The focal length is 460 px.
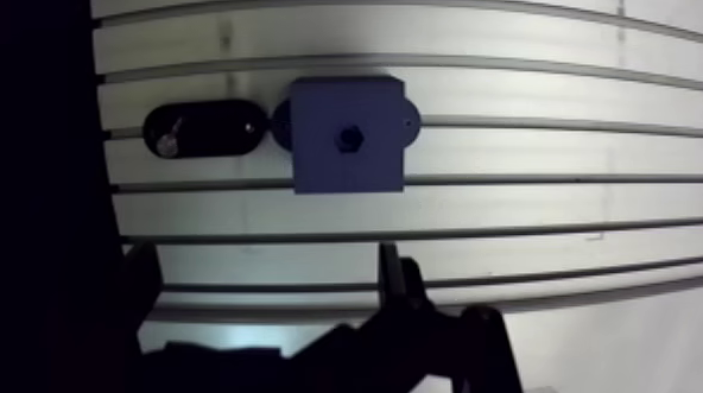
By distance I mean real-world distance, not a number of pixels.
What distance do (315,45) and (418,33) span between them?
0.082 m

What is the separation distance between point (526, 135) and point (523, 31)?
0.090 meters

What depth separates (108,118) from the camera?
352 mm

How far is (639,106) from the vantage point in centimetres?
36.3

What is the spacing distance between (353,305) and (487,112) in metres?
0.213

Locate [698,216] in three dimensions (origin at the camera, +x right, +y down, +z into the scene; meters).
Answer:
(0.393, 0.021, 0.404)

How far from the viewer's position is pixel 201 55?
0.341 m

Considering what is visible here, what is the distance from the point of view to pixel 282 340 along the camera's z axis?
41.1 cm

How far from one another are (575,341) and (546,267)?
0.102 meters

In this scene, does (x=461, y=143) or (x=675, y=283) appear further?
(x=675, y=283)

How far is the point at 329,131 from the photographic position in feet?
0.965

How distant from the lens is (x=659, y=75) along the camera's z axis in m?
0.360

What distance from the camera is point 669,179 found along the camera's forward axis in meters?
0.393

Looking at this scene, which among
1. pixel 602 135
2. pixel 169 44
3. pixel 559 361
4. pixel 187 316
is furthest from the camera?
pixel 559 361

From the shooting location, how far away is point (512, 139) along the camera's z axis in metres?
0.372

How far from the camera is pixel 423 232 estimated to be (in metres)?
0.403

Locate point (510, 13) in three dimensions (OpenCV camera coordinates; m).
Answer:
(0.131, -0.151, 0.338)

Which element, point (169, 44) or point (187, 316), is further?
point (187, 316)

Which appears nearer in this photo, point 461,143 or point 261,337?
point 461,143

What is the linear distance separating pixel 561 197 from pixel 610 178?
61mm

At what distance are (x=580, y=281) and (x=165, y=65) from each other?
0.442m

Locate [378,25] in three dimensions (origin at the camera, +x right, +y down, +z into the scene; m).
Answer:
(0.021, -0.134, 0.339)

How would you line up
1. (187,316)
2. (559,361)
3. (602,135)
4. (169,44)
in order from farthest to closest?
1. (559,361)
2. (187,316)
3. (602,135)
4. (169,44)
